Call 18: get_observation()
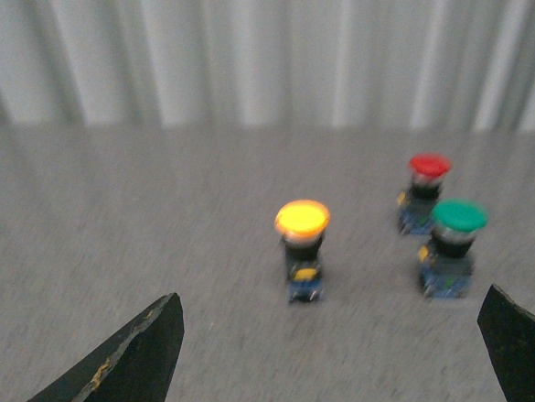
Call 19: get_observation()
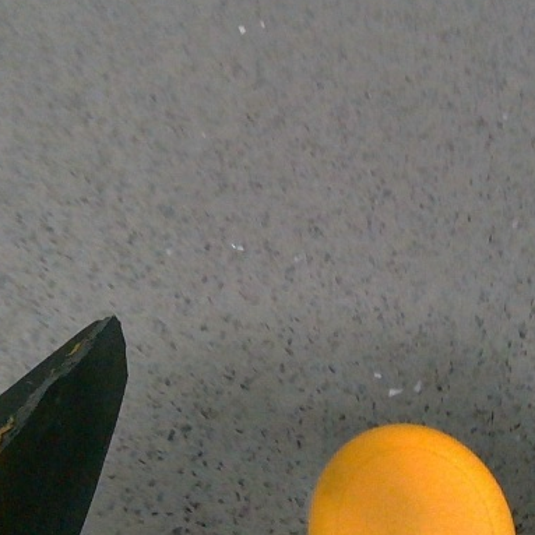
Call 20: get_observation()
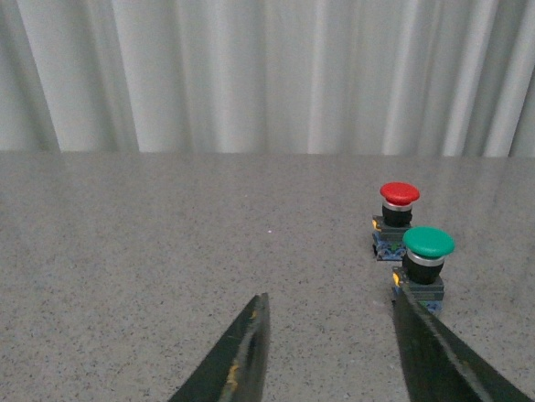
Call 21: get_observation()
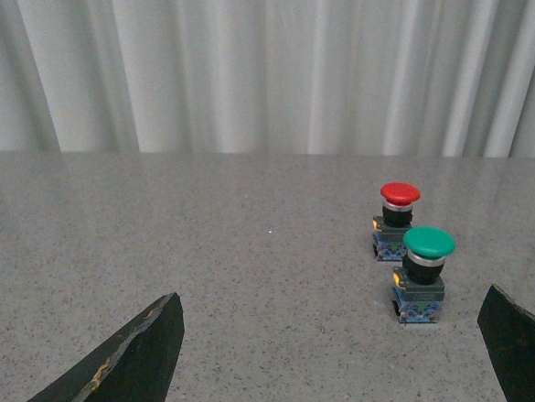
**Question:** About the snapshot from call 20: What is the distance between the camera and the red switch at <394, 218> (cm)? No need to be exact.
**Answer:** 36cm.

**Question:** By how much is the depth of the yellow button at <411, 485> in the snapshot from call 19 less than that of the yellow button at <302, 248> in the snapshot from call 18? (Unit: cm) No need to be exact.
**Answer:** 16cm.

